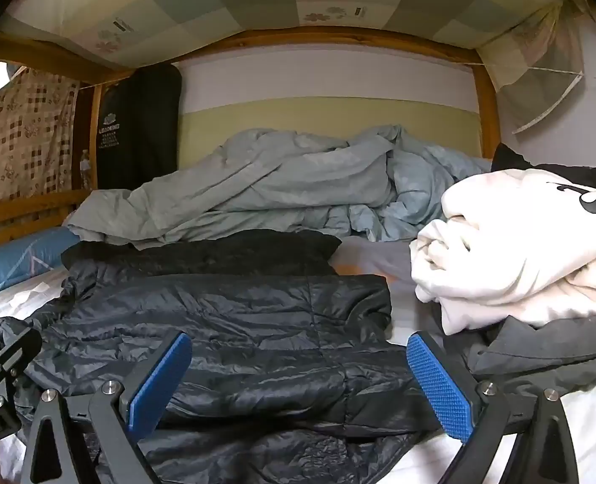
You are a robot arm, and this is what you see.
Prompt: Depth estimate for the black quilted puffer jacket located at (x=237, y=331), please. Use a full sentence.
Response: Seen from the camera, the black quilted puffer jacket located at (x=237, y=331) lies at a depth of 23.4 cm.

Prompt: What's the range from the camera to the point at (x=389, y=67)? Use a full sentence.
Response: The point at (x=389, y=67) has a depth from the camera of 94.5 cm.

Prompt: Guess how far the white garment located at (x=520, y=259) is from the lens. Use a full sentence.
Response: Along the camera's viewing axis, the white garment located at (x=520, y=259) is 14.8 cm out.

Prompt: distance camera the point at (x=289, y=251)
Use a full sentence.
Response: The distance from the camera to the point at (x=289, y=251) is 48.6 cm.

